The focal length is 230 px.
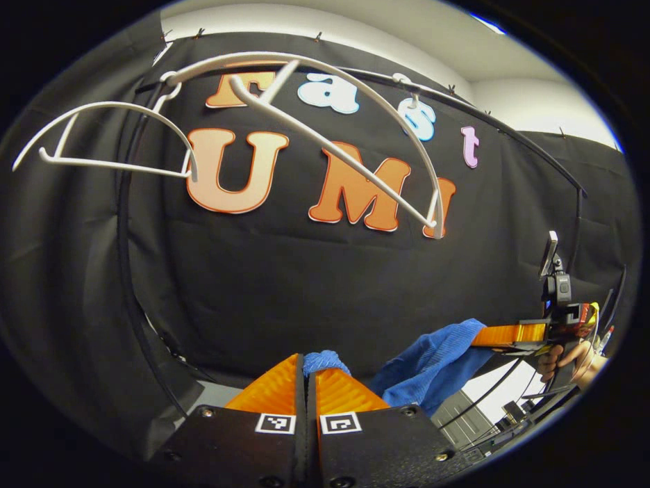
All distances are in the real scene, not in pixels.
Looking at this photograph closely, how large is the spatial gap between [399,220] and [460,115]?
2.430ft

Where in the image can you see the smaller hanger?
(108,144)

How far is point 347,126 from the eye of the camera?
65.3 centimetres

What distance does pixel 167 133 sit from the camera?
0.48 metres

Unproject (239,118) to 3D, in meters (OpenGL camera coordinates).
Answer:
(-0.253, 0.440, -0.541)

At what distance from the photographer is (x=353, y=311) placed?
2.796 ft

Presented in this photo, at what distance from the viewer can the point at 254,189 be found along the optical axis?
2.052 ft

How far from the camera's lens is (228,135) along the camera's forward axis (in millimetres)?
549

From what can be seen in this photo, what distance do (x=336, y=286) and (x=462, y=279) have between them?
0.67 metres

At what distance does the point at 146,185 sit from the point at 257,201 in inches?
15.47

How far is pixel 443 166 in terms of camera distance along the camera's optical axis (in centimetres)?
78.1

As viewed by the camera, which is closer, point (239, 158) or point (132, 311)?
point (132, 311)

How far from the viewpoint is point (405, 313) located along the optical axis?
3.073ft

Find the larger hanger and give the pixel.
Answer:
(351,154)

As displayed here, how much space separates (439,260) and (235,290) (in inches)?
34.00

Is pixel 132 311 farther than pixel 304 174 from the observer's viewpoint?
No

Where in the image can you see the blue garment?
[431, 366]

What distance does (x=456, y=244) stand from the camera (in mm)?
905

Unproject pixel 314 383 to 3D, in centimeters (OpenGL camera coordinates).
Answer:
(-0.4, -8.1, -9.3)

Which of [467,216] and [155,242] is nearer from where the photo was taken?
[155,242]
